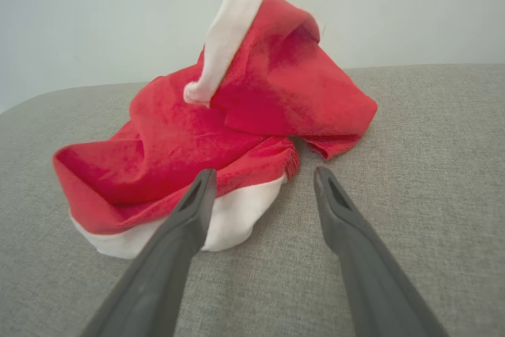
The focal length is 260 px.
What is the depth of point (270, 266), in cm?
12.4
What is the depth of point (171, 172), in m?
0.141
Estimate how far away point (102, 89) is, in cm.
39.1
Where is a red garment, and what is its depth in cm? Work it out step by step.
Position in the image: (190, 140)
Edge pixels: (98, 251), (319, 37)
Apparent span = sqrt((319 - 98)^2 + (251 - 37)^2) = 308 px
True span: about 16.7 cm
Depth = focal length * true span / apparent span = 260 * 16.7 / 308 = 14.1 cm
